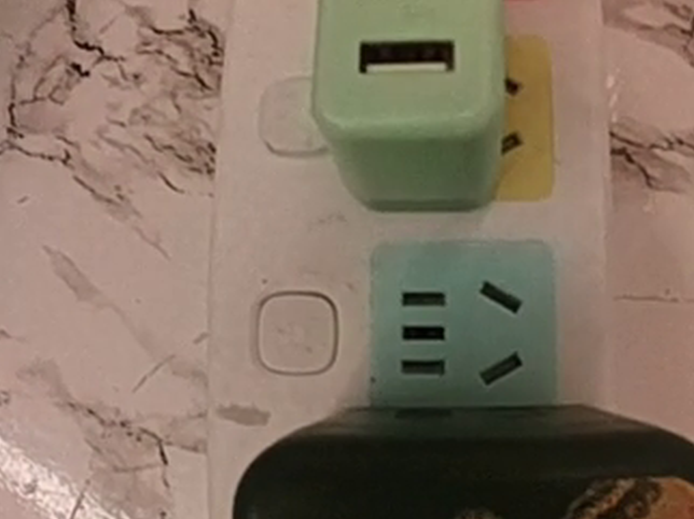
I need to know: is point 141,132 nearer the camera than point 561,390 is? no
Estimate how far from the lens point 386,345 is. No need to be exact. 0.13 m
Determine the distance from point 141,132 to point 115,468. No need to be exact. 0.08 m
